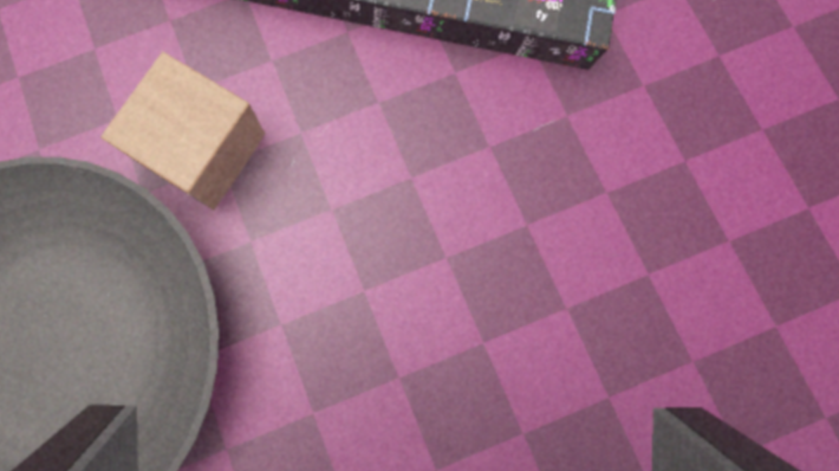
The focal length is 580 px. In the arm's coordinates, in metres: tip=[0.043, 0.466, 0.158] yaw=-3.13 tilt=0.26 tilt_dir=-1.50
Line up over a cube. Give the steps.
Cube: pixel (186, 130)
Spot straight below the gripper: (373, 370)
Error right in the picture: about -0.072 m
Error up in the picture: about 0.092 m
Picture right, in the arm's axes = (cos(yaw), sin(yaw)) = (cos(-3.13), sin(-3.13)) = (-1.000, -0.012)
Picture up, in the arm's axes = (-sin(yaw), cos(yaw)) = (0.012, -1.000)
Move = error right * picture right + error up * picture up = -0.072 * (-1.000, -0.012) + 0.092 * (0.012, -1.000) = (0.073, -0.091) m
Target = tip + move = (0.043, 0.466) + (0.073, -0.091) = (0.116, 0.375) m
Length of the move = sqrt(0.073^2 + (-0.091)^2) = 0.117 m
Lined up to begin with (within 0.02 m)? 0.117 >= 0.02, so no
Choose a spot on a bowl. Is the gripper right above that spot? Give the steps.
Bowl: pixel (16, 335)
Spot straight below the gripper: (373, 370)
Error right in the picture: about -0.151 m
Error up in the picture: about 0.014 m
Picture right, in the arm's axes = (cos(yaw), sin(yaw)) = (cos(-3.13), sin(-3.13)) = (-1.000, -0.012)
Picture up, in the arm's axes = (-sin(yaw), cos(yaw)) = (0.012, -1.000)
Move = error right * picture right + error up * picture up = -0.151 * (-1.000, -0.012) + 0.014 * (0.012, -1.000) = (0.151, -0.012) m
Target = tip + move = (0.043, 0.466) + (0.151, -0.012) = (0.194, 0.454) m
Length of the move = sqrt(0.151^2 + (-0.012)^2) = 0.151 m
Lined up (within 0.02 m)? 0.151 >= 0.02, so no
